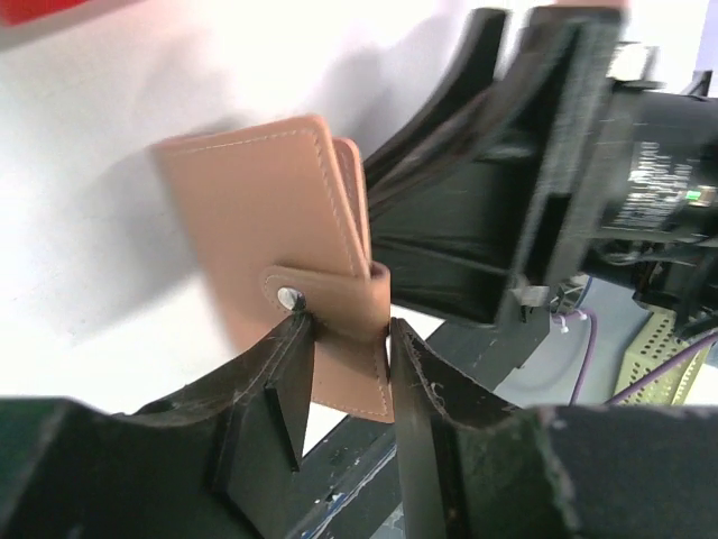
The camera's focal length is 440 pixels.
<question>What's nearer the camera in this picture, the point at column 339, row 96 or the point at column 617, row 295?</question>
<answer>The point at column 339, row 96.</answer>
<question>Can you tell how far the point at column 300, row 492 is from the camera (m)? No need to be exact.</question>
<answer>0.27 m.</answer>
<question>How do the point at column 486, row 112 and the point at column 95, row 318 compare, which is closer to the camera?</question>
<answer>The point at column 486, row 112.</answer>
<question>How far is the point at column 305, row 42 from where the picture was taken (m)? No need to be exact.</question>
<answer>0.17 m.</answer>
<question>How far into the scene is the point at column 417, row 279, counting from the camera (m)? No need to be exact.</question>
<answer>0.16 m.</answer>
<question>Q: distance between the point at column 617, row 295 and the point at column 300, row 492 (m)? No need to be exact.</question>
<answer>0.50 m.</answer>
